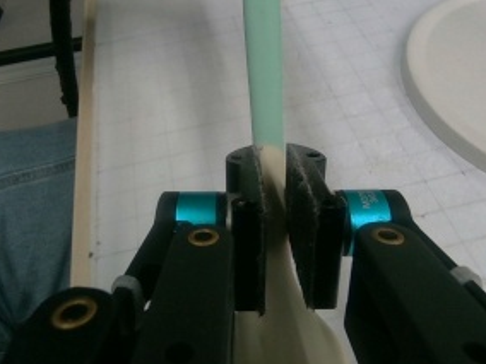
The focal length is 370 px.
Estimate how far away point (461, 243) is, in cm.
18.9
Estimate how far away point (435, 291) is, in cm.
5.5
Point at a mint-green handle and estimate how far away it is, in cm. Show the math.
Pixel: (262, 62)
Edge pixels: (246, 56), (280, 55)
Size in pixels = √((280 − 246)² + (56 − 55)²) = 34 px
Physical size ≈ 1.1 cm
Depth = focal length × physical size ÷ size in pixels = 370 × 1.1 ÷ 34 = 12.0 cm
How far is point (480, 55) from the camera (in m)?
0.26
